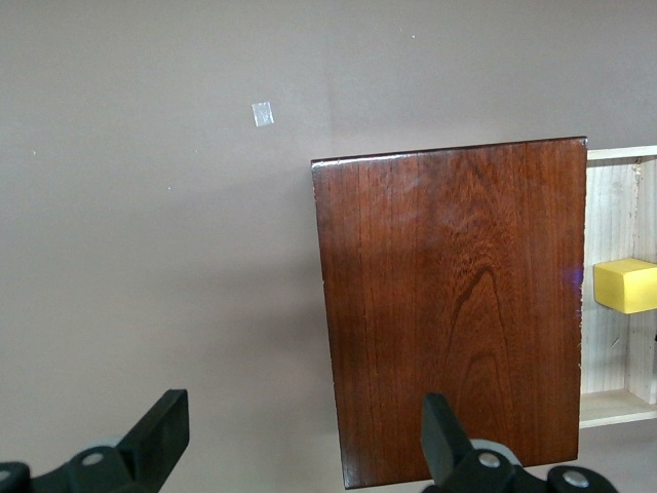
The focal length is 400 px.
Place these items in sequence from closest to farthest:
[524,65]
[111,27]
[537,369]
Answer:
1. [537,369]
2. [111,27]
3. [524,65]

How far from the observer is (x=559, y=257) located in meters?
0.38

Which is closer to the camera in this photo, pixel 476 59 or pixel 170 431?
pixel 170 431

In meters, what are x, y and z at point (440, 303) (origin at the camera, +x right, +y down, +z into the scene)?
(0.106, 0.051, 0.384)

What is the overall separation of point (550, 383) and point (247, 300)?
399 mm

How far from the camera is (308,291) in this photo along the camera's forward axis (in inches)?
23.27

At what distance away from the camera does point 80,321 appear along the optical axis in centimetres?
58.2

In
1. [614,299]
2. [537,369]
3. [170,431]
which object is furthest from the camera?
[614,299]

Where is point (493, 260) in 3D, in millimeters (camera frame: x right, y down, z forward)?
(154, 9, 379)

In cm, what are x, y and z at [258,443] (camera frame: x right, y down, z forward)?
(-11.7, 30.7, 63.2)

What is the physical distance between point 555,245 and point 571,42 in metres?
0.35

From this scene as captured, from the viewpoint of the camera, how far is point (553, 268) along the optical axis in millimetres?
384

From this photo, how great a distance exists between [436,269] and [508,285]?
0.243 ft

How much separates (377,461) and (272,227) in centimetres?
32.7

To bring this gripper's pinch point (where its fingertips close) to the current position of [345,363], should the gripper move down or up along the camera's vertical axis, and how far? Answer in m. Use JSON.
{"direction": "down", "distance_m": 0.048}

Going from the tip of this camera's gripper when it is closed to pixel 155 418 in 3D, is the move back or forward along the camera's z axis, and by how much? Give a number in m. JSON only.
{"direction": "back", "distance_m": 0.037}

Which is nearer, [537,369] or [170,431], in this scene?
[170,431]

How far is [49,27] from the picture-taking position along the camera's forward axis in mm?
508

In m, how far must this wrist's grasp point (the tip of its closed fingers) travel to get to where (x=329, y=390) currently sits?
0.48

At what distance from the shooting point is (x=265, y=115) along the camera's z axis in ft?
1.78

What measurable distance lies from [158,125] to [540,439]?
0.60m

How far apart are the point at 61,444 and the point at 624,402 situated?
2.644 feet

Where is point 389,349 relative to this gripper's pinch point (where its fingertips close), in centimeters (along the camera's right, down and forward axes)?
(6.7, 3.5, 22.6)

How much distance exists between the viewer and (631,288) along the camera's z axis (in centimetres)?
44.5

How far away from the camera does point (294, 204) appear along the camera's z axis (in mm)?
567

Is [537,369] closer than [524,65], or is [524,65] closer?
[537,369]

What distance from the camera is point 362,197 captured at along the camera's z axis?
36.1 centimetres
